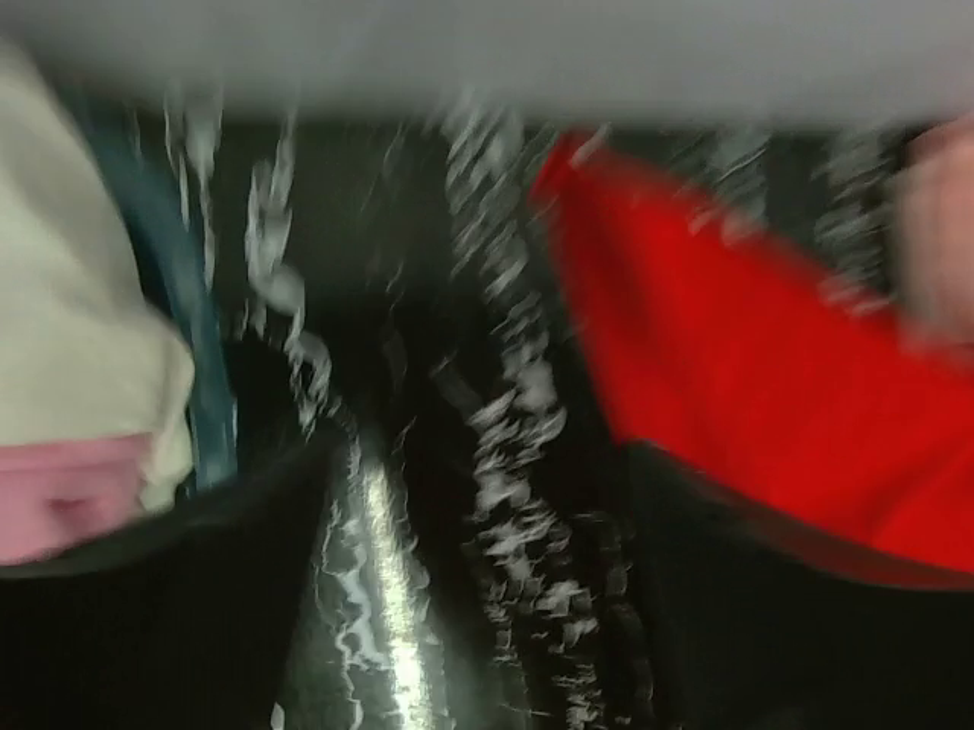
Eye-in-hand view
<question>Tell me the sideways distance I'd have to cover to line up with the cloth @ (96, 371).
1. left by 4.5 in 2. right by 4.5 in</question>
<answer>1</answer>
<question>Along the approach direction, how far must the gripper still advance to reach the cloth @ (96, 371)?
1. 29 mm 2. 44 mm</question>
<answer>1</answer>
